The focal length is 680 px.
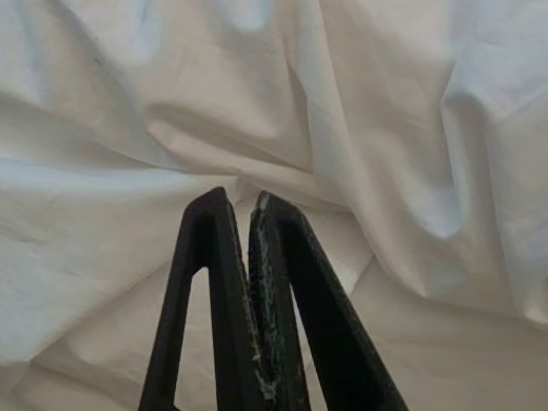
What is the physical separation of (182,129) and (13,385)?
0.620 ft

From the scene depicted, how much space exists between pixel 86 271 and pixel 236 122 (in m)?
0.10

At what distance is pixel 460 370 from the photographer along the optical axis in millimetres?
364

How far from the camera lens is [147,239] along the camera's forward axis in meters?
0.32

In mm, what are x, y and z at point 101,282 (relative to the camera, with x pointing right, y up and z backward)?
(-83, -37, -320)

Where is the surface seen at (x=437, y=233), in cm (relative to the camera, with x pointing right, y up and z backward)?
(6.9, -1.3, -30.0)

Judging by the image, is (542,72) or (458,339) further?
(458,339)

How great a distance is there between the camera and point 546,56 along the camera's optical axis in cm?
26.0

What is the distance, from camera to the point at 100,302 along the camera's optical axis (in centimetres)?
32.2

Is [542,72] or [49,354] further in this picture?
[49,354]

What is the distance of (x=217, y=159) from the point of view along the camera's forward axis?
1.011ft

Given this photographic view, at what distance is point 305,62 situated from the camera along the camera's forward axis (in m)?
0.29

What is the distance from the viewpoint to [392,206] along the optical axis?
0.997 ft

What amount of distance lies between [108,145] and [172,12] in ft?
0.22

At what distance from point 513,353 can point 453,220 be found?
102 mm

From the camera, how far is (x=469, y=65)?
0.27m

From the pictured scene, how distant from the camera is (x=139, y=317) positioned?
0.34 metres

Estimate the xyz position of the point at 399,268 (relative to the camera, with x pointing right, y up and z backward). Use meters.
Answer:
(0.057, -0.029, -0.321)

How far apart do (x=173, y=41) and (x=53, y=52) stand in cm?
5.7

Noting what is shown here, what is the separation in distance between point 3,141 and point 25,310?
8.3 centimetres
